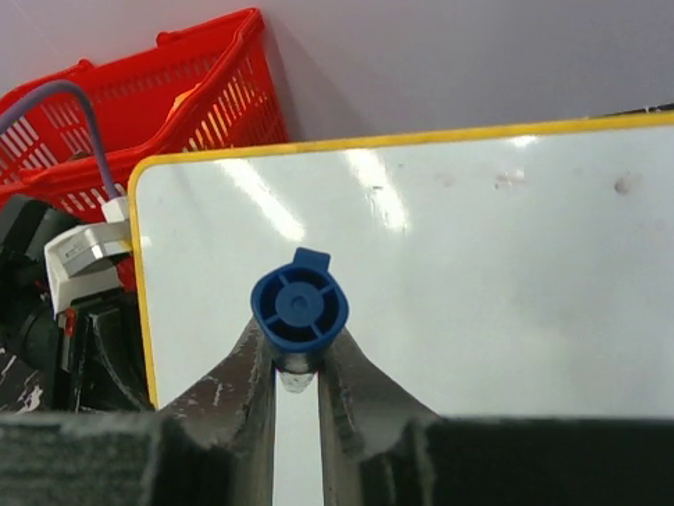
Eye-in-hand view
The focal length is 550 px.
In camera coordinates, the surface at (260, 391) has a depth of 0.093 m.
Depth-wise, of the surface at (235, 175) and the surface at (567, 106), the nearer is the surface at (235, 175).
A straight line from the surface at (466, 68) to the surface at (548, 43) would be 0.094 m long.
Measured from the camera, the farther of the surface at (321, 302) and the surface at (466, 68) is the surface at (466, 68).
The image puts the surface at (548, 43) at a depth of 0.637 m.
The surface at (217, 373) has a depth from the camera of 0.099 m.
